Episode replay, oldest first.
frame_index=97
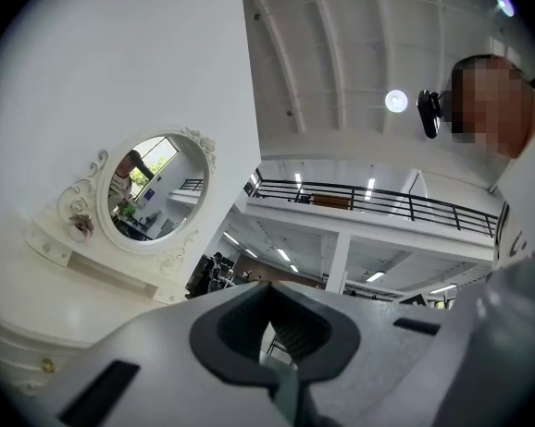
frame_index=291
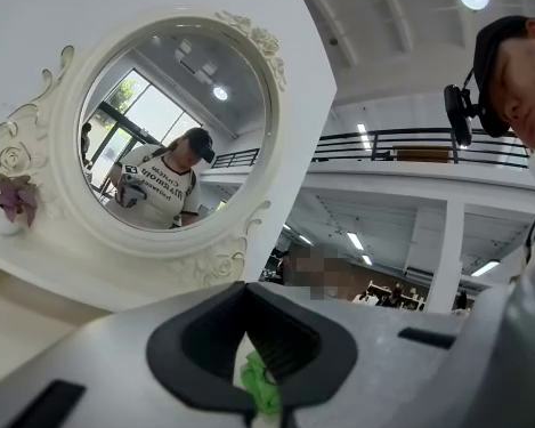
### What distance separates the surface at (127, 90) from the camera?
About 0.23 m.

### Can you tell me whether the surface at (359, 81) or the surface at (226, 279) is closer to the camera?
the surface at (226, 279)

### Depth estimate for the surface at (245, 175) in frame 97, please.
1.12 m, roughly.

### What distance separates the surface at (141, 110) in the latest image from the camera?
Depth: 0.26 m.

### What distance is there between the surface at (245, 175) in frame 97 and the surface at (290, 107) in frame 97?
approx 4.49 m

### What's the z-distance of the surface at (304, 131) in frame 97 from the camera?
I'd say 4.66 m.

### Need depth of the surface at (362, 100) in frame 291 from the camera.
Somewhere near 3.31 m.

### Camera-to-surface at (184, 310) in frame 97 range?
Roughly 0.06 m.

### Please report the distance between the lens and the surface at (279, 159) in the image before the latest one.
Roughly 4.69 m from the viewpoint.

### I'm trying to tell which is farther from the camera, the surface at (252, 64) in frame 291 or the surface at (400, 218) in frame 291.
The surface at (400, 218) in frame 291 is further.

